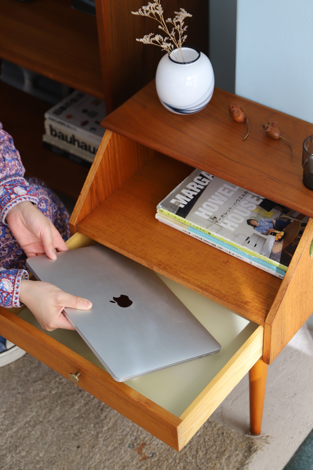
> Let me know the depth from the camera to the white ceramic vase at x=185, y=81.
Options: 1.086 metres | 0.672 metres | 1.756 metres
1.086 metres
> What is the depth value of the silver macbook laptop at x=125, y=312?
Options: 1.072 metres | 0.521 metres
1.072 metres
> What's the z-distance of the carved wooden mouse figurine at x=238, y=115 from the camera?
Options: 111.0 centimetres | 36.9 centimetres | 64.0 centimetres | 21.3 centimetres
111.0 centimetres
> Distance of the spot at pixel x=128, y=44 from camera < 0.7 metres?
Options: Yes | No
No
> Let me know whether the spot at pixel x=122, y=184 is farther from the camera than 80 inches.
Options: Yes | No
No
